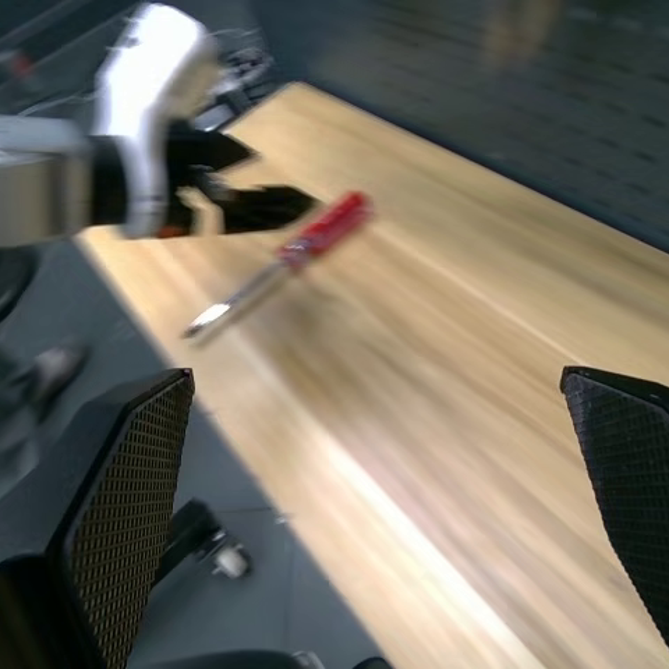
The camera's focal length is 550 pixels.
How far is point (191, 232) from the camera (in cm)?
32.8
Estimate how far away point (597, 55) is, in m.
0.286
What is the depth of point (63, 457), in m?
0.069
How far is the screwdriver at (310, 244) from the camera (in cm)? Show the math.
Physical size ≈ 16.1 cm
Edges: (208, 326), (367, 199)
Size in the image = sqrt((367 - 208)^2 + (326 - 199)^2) = 203 px
Depth = focal length * physical size / size in the image = 550 * 16.1 / 203 = 43.6 cm
